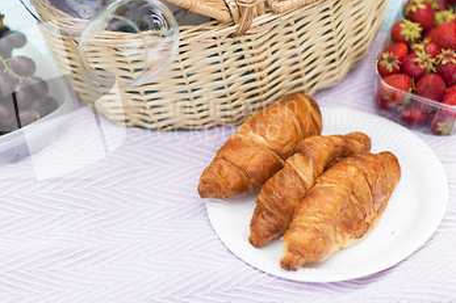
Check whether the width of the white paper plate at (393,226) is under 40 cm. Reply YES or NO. YES
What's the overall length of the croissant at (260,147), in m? Roughly 0.146 m at its longest.
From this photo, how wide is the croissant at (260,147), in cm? Maybe 5.8 cm.
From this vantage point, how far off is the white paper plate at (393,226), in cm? Close to 77.1 cm.
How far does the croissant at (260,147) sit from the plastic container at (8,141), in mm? 261 mm or so.
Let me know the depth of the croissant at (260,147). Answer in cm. It's about 80.0 cm away.
